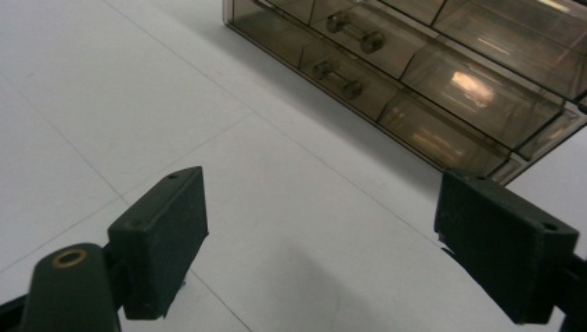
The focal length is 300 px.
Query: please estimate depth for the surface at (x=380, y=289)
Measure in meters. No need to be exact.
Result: Approximately 0.14 meters.
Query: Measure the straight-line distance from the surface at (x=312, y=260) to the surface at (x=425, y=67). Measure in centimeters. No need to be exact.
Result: Approximately 12 centimeters.
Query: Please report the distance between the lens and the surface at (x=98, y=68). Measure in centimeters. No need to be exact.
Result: Approximately 19 centimeters.
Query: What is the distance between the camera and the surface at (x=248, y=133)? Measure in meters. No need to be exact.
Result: Approximately 0.18 meters.
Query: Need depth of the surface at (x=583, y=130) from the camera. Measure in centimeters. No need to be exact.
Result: Approximately 25 centimeters.
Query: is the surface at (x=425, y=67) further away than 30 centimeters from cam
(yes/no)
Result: No.
